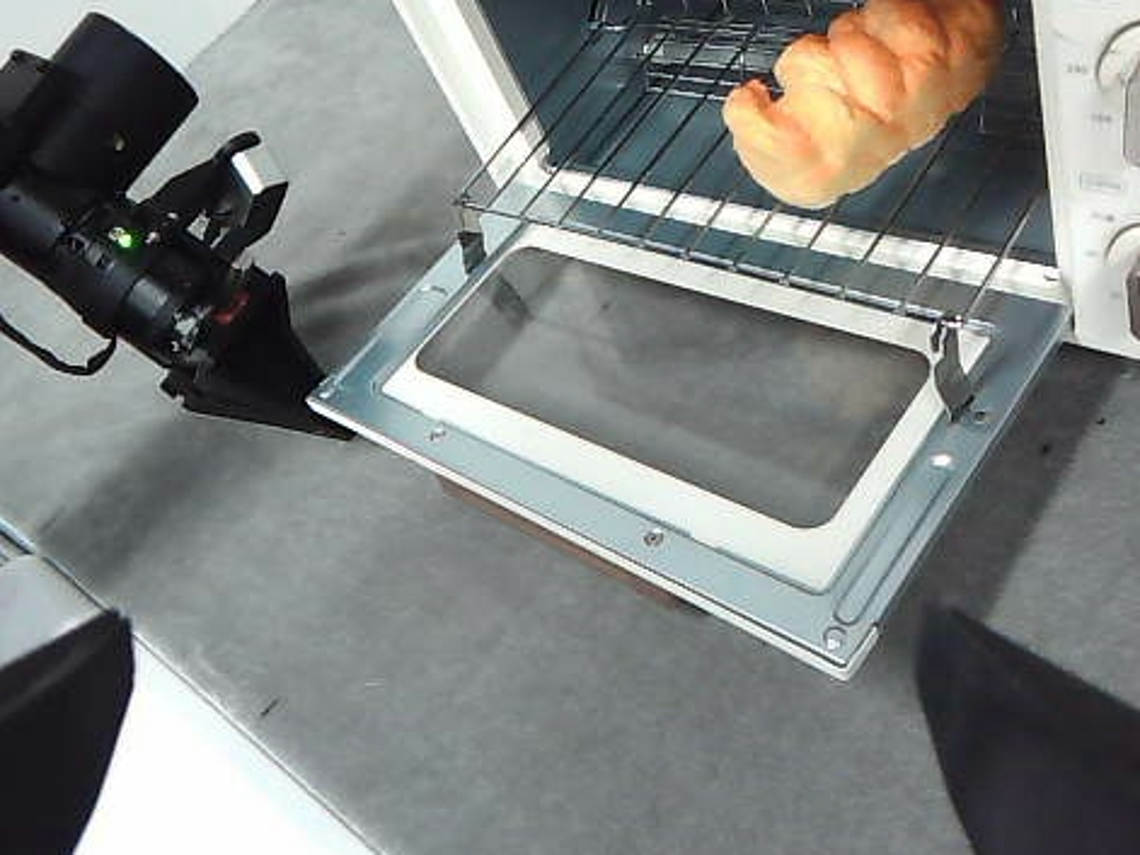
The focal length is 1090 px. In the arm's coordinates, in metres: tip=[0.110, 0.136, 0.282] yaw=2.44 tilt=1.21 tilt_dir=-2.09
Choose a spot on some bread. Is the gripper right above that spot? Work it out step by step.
Bread: pixel (865, 73)
Where the gripper would land: below the image
Offset right in the image ~ 0.071 m
Offset up in the image ~ 0.289 m
Image right, in the arm's axes = (cos(yaw), sin(yaw)) = (cos(2.44), sin(2.44)) = (-0.764, 0.645)
Image up, in the arm's axes = (-sin(yaw), cos(yaw)) = (-0.645, -0.764)
Move = offset right * image right + offset up * image up = 0.071 * (-0.764, 0.645) + 0.289 * (-0.645, -0.764) = (-0.241, -0.175) m
New position = tip + move = (0.110, 0.136) + (-0.241, -0.175) = (-0.131, -0.039) m
Length of the move = sqrt((-0.241)**2 + (-0.175)**2) = 0.298 m
Lined up (within 0.02 m)? 0.298 >= 0.02, so no
